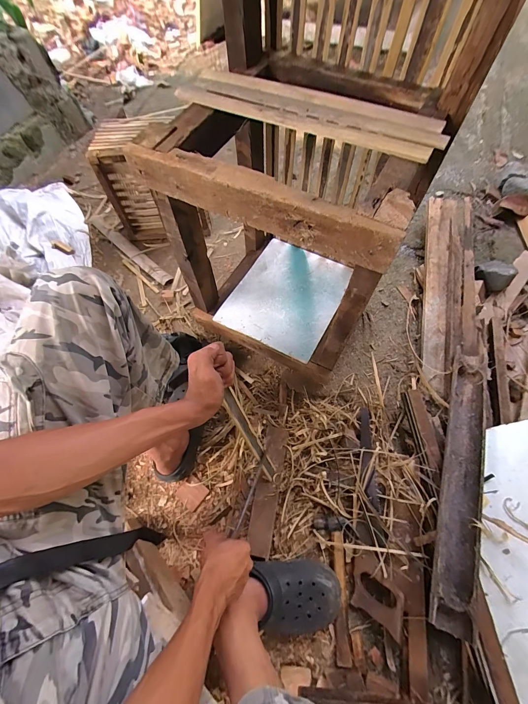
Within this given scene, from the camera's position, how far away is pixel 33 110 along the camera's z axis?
1.223 meters

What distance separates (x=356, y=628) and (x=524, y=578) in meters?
0.333

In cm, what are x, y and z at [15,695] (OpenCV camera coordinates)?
(-21.7, 30.0, 25.8)

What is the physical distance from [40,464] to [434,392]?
824mm

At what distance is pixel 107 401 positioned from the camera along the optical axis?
1.363 ft

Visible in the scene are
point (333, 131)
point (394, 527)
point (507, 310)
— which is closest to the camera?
point (333, 131)

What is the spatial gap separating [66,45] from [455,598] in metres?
2.793

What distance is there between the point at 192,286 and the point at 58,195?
915 mm

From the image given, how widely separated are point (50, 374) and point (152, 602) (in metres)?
0.363

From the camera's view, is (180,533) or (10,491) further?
(180,533)

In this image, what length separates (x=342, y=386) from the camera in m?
0.825

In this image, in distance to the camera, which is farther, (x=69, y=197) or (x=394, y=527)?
(x=69, y=197)

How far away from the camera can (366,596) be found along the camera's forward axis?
1.953ft

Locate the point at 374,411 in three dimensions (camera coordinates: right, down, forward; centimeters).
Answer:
(28.2, 15.1, 75.6)

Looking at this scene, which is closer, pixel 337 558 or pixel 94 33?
pixel 337 558

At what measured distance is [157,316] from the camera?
37.09 inches

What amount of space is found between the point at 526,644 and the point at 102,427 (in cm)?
80.3

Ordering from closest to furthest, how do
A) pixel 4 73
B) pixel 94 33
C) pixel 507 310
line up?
1. pixel 507 310
2. pixel 4 73
3. pixel 94 33

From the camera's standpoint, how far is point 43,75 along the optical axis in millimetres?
1174

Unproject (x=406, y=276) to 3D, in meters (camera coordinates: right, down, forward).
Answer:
(0.479, -0.254, 0.996)

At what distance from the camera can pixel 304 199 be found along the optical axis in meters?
0.361

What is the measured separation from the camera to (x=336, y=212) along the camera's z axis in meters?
0.350

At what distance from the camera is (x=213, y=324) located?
0.822 metres
